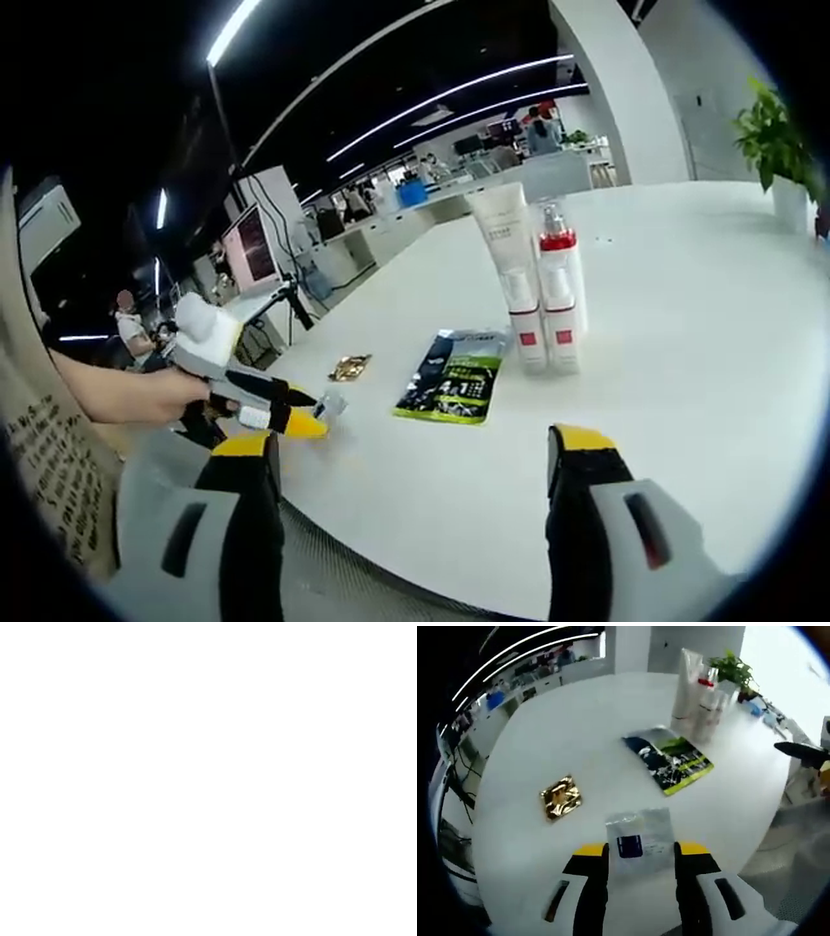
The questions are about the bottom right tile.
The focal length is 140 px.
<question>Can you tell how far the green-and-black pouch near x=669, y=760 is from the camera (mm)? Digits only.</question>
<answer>226</answer>
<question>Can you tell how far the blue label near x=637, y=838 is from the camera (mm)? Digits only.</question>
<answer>123</answer>
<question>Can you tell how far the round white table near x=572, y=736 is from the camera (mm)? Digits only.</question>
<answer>271</answer>
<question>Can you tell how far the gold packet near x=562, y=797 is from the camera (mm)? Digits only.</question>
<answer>182</answer>
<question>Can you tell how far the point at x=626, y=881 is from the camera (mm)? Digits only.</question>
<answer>125</answer>
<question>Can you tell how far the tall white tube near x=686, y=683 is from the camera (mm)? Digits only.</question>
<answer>195</answer>
